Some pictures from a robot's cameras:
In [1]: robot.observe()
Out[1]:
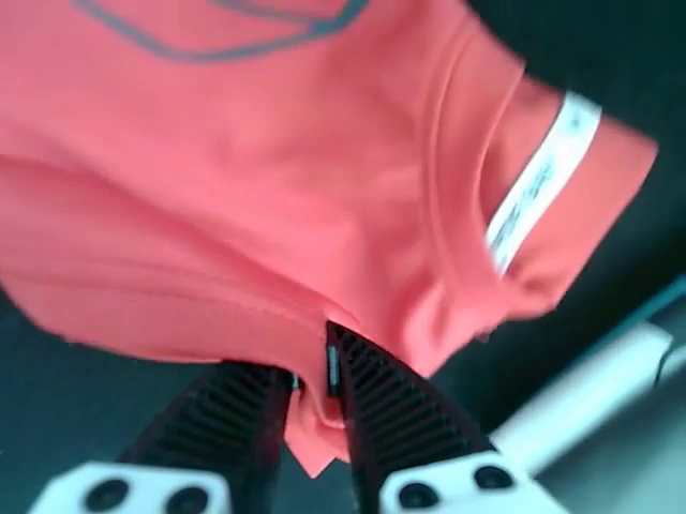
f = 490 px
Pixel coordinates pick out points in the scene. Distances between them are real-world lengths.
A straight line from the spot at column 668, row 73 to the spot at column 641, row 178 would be 3.4 cm long.
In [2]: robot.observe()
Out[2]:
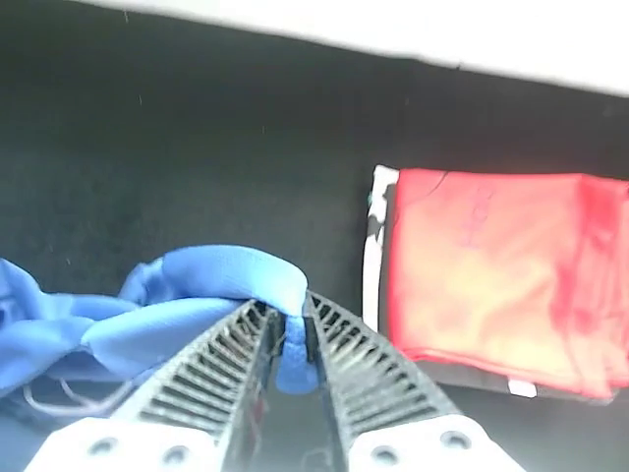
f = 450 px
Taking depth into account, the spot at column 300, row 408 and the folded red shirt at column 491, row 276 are 16.4 cm apart.
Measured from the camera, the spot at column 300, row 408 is 32.6 cm away.
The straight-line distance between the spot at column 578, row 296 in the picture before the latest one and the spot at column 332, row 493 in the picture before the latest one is 12.9 cm.
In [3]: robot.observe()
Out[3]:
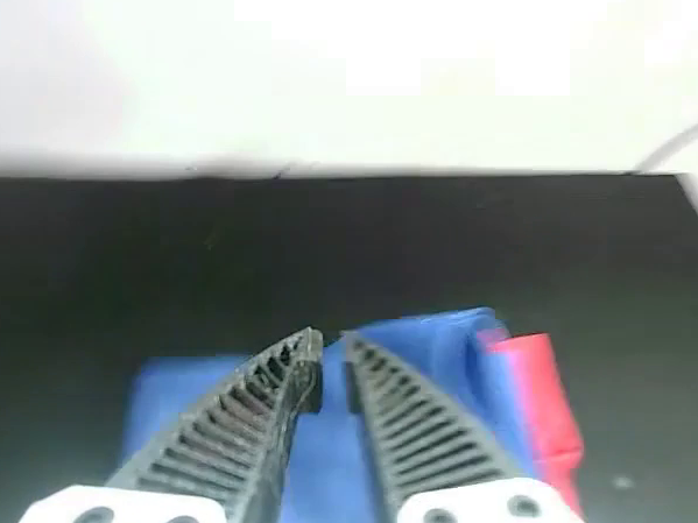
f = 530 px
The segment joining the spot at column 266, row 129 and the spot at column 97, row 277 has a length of 15.4 cm.
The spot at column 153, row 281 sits 32.5 cm from the camera.
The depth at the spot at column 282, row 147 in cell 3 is 39.8 cm.
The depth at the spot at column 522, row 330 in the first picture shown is 18.6 cm.
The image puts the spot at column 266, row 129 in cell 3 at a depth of 38.4 cm.
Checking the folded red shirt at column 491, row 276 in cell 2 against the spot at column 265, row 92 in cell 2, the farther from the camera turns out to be the spot at column 265, row 92 in cell 2.
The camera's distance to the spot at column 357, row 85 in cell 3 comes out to 36.2 cm.
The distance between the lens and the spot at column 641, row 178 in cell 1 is 16.5 cm.
